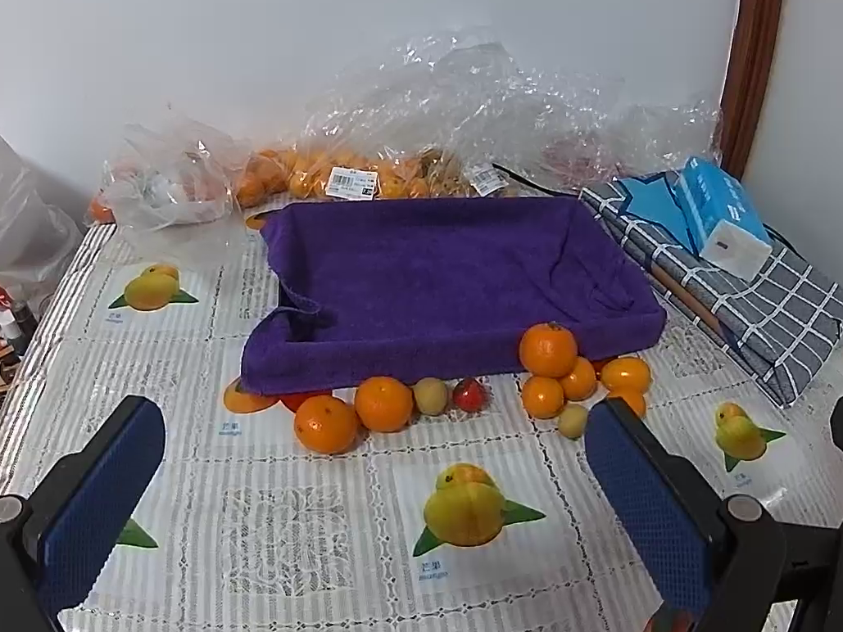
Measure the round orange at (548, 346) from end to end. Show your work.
Real size: about 3.9 cm
Opposite edges: (544, 376), (553, 322)
Size in pixels = sqrt((553 - 544)^2 + (376 - 322)^2) = 55 px
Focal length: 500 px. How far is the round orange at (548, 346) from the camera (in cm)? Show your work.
Depth = focal length * real size / size in pixels = 500 * 3.9 / 55 = 35.5 cm
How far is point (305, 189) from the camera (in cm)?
59.0
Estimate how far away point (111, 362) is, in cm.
37.6
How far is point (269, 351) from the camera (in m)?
0.355
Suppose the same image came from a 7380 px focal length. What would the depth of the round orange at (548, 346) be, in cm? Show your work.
Depth = focal length * real size / size in pixels = 7380 * 3.9 / 55 = 523.3 cm
